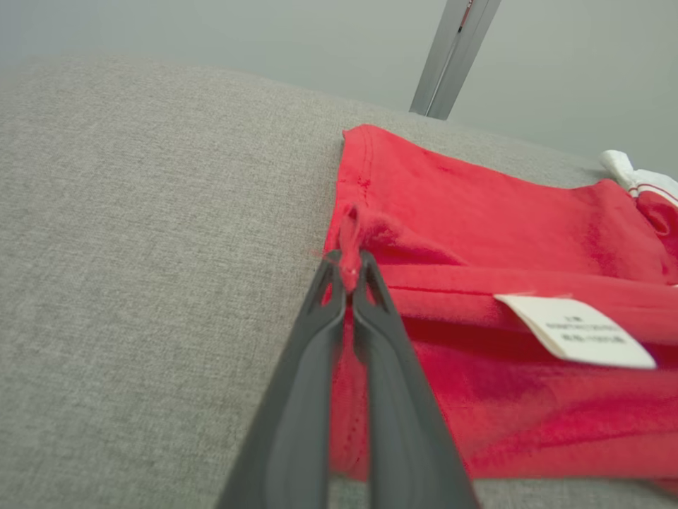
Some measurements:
- point (176, 335) camera distance (cm): 12.7
- point (66, 29) z distance from camera (cm): 55.7
- point (176, 335) → point (66, 29) length (cm): 73.3
- distance camera to point (419, 388) (cm): 6.4
